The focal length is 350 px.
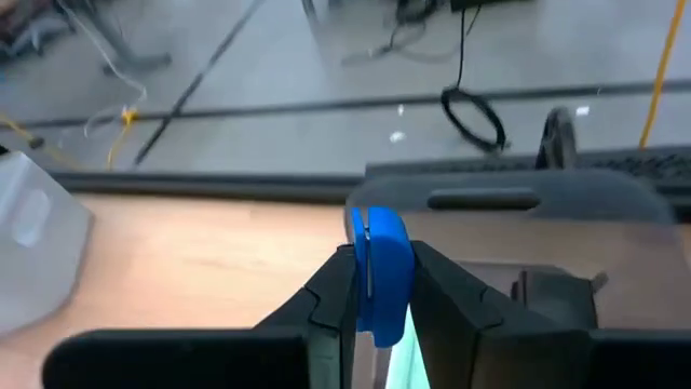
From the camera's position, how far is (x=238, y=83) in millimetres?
1979

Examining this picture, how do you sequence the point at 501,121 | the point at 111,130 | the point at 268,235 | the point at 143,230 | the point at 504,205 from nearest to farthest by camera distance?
the point at 504,205 → the point at 268,235 → the point at 143,230 → the point at 501,121 → the point at 111,130

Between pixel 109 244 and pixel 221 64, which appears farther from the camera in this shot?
pixel 221 64

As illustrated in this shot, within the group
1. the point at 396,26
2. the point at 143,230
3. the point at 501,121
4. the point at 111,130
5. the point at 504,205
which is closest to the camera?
the point at 504,205

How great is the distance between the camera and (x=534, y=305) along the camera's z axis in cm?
16.6

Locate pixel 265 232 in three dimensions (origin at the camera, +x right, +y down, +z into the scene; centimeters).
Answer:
(-7.2, 3.0, 30.1)

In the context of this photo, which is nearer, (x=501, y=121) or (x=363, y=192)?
(x=363, y=192)

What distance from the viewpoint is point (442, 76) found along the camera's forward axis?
154.0 cm

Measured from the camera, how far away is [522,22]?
64.05 inches

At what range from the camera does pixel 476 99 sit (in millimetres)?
1314

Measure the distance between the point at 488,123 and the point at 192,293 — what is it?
4.154ft

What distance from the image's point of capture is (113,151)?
1.981m

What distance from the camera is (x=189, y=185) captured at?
345 mm

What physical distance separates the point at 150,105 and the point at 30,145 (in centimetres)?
90.5

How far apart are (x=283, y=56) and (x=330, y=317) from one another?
2154mm

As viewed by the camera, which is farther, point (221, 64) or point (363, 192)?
point (221, 64)

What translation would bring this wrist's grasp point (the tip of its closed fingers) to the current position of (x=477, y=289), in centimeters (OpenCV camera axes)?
(1.6, 0.0, -3.7)

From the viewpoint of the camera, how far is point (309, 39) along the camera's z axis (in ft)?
6.747

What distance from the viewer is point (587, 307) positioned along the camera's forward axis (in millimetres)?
159

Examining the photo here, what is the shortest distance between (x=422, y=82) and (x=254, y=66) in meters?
1.047

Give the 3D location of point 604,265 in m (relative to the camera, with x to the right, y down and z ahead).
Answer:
(0.157, 0.041, 0.212)

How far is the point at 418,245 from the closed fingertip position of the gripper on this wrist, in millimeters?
13

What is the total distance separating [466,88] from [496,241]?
1.364m

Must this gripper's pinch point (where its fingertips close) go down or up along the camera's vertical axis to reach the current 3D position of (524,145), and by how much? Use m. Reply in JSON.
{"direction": "up", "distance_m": 0.202}

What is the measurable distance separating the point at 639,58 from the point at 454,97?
696mm

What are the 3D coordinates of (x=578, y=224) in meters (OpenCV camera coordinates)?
(0.154, 0.018, 0.231)

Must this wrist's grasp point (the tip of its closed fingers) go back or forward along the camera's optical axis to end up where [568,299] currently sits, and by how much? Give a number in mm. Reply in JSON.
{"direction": "forward", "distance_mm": 54}
